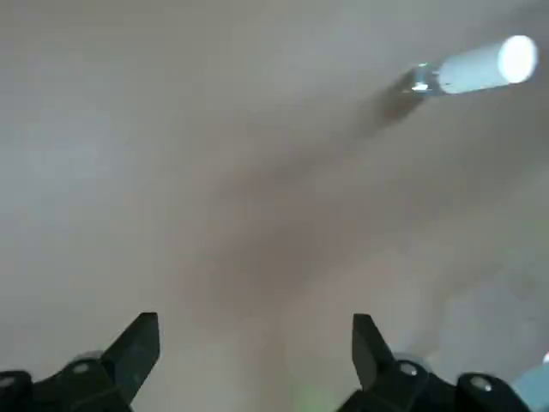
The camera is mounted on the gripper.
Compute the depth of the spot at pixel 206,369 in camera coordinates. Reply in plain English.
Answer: Looking through the camera, the spot at pixel 206,369 is about 23.3 inches away.
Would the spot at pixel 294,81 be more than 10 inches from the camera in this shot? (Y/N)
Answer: Y
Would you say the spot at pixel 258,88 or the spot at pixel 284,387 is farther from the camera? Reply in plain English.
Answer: Between the spot at pixel 258,88 and the spot at pixel 284,387, the one lying at greater depth is the spot at pixel 284,387.
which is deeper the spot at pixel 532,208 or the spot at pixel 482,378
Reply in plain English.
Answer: In this photo, of the spot at pixel 532,208 and the spot at pixel 482,378, the more distant one is the spot at pixel 532,208.
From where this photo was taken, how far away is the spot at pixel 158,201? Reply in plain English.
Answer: From the lens, the spot at pixel 158,201 is about 20.4 inches away.
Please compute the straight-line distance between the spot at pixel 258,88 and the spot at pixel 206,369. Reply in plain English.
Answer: Taking depth into account, the spot at pixel 258,88 and the spot at pixel 206,369 are 19.4 inches apart.
